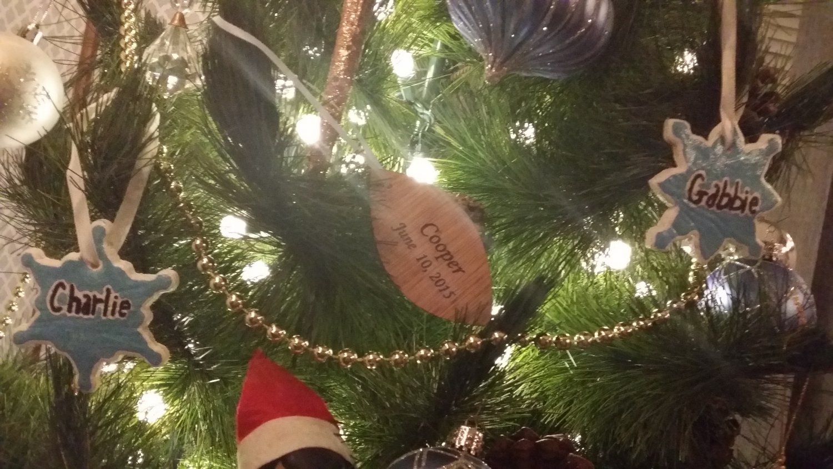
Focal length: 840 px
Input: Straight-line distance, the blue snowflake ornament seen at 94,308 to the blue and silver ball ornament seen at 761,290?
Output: Approx. 13.4 inches
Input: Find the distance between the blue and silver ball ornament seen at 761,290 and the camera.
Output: Approx. 17.9 inches
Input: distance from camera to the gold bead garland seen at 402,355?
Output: Approx. 17.0 inches
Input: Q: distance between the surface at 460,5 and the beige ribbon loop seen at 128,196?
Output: Approx. 7.4 inches
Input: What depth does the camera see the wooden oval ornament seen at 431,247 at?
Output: Approx. 16.8 inches
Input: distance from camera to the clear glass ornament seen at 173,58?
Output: Approx. 18.8 inches
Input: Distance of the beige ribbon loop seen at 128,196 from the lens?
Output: Approx. 15.4 inches
